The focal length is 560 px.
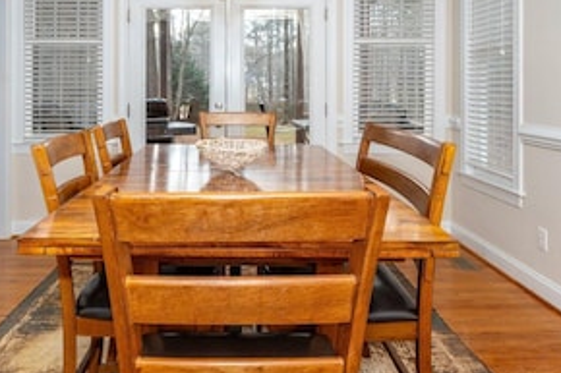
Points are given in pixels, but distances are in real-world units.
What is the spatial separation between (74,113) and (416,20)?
277 centimetres

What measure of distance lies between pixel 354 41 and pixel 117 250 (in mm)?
3740

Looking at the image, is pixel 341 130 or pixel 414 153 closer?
pixel 414 153

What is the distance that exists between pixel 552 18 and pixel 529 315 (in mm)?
1574

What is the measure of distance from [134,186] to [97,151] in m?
0.45

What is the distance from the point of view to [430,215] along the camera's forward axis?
155 centimetres

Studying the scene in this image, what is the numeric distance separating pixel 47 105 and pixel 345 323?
150 inches

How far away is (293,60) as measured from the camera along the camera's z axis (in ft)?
14.3

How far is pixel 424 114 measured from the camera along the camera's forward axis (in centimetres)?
451

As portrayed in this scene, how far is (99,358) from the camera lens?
6.17 feet

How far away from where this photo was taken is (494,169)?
391 cm

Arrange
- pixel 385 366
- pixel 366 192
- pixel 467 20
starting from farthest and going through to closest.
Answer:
pixel 467 20 > pixel 385 366 > pixel 366 192

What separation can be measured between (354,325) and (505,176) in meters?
3.05

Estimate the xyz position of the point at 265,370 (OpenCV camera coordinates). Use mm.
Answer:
(-30, 304, 1004)

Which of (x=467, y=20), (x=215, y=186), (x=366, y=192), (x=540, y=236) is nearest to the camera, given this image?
(x=366, y=192)

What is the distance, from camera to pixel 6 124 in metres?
4.14

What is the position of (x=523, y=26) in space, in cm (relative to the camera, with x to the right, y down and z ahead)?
(142, -96, 338)

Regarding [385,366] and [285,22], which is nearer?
[385,366]

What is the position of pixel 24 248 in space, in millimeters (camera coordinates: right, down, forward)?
(-593, 140, 1280)

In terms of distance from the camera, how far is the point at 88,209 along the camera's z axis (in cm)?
152

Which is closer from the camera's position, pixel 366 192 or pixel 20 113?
pixel 366 192

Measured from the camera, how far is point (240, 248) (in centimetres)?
123

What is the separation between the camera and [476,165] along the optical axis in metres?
4.15
